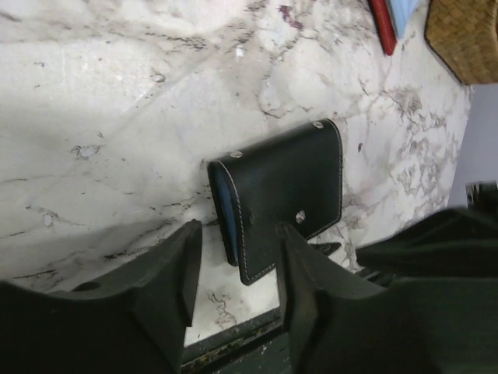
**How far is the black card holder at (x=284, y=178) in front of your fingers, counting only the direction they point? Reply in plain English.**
The forward distance from the fingertips along the approach axis to the black card holder at (x=284, y=178) is 4.3 centimeters.

